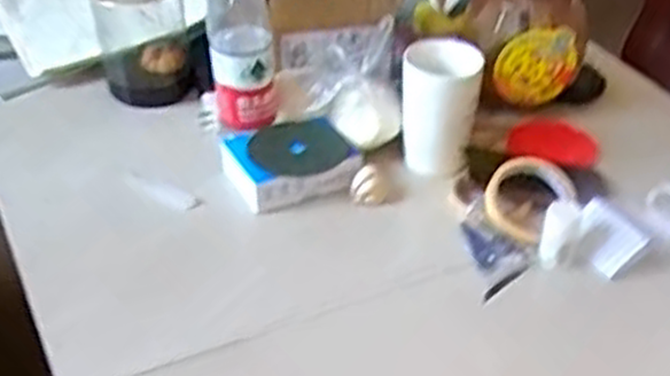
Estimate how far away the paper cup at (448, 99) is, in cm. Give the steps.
Edge pixels: (443, 38), (443, 178)
Physical size ≈ 15.1 cm
Apparent size = 178 − 38 = 140 px
Focal length ≈ 860 px
Distance from the camera = focal length × physical size / apparent size = 860 × 15.1 / 140 = 92.8 cm
